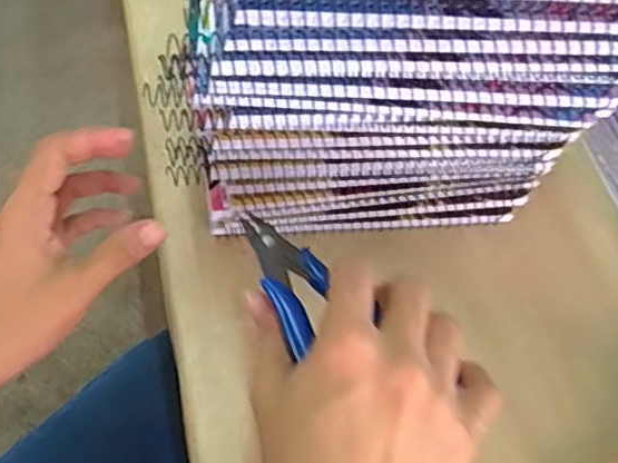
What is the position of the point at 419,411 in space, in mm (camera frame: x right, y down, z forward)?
(40, 68, 282)

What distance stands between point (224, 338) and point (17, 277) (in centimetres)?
14.0

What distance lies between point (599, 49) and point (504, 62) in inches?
1.53

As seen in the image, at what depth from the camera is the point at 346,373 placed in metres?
0.278

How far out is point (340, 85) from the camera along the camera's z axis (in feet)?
1.046

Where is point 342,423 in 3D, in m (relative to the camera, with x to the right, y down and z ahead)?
(0.011, 0.073, 0.274)

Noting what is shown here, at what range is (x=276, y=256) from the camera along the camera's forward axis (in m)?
0.332

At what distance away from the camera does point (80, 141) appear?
33.2 cm

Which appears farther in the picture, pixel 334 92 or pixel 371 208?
pixel 371 208

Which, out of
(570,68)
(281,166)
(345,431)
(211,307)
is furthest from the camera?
(211,307)

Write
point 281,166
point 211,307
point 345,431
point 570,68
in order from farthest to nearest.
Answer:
1. point 211,307
2. point 281,166
3. point 570,68
4. point 345,431

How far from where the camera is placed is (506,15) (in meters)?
0.291

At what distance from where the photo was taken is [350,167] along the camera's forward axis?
0.387m

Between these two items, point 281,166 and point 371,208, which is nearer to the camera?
point 281,166

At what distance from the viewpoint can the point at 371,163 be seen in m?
0.386

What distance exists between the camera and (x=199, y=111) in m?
0.331

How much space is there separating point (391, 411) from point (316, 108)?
0.142 meters

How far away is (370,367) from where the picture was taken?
27.9 cm

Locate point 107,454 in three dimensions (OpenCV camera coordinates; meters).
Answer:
(-0.169, 0.185, 0.556)

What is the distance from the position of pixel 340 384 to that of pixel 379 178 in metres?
0.162

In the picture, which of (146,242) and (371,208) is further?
(371,208)

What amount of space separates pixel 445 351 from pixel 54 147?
0.209 m

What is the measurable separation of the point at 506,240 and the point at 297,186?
5.86 inches
